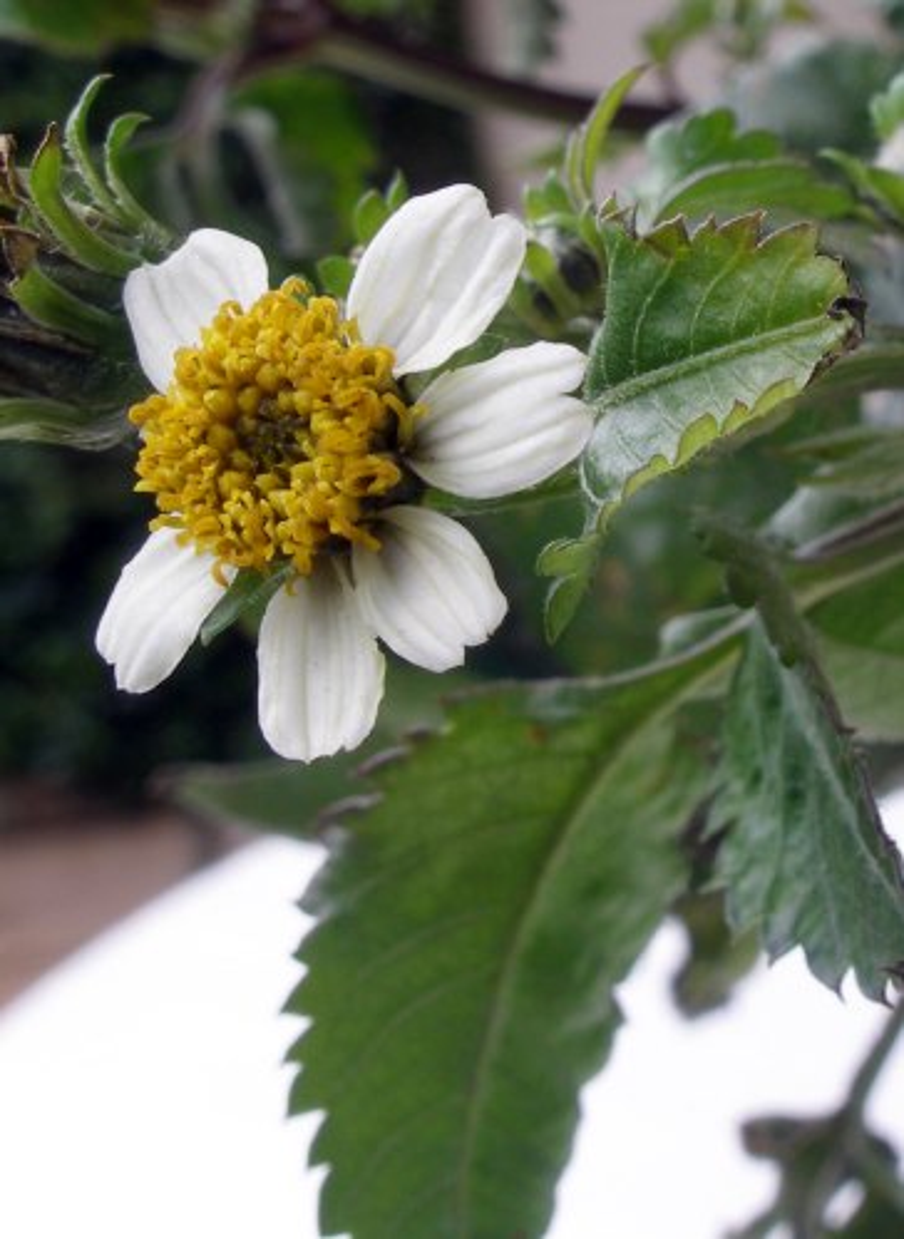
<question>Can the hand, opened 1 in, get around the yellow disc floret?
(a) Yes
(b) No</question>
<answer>(a)</answer>
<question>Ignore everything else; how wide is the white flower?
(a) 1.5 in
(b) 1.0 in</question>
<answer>(b)</answer>
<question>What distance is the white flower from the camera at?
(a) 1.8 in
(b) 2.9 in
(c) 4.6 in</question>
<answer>(c)</answer>
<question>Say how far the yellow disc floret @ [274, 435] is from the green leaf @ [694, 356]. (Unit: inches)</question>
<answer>0.8 in</answer>
